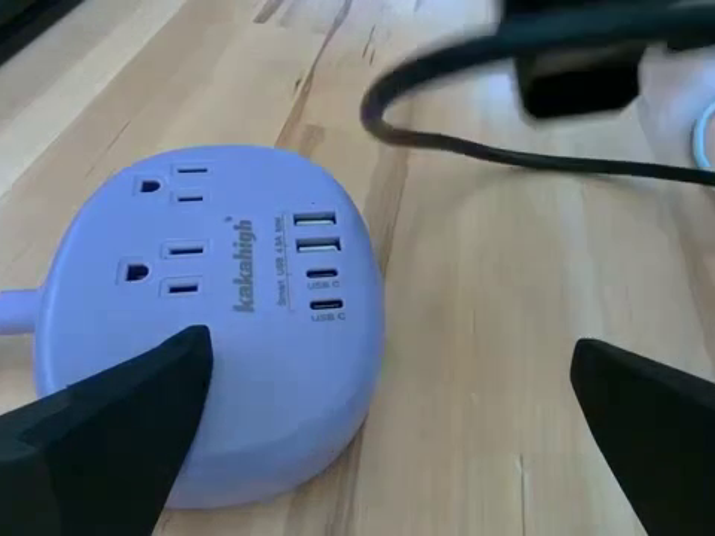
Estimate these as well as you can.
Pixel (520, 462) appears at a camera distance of 13 cm.
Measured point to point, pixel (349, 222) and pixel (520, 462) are 8 cm apart.
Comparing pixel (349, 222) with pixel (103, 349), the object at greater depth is pixel (349, 222).
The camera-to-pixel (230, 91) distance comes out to 23 cm.
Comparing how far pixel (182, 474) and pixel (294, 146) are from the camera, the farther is pixel (294, 146).
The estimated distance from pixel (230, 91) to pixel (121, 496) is 20 cm.
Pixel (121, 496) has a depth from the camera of 7 cm.
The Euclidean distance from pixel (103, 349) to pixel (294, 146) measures 12 cm.
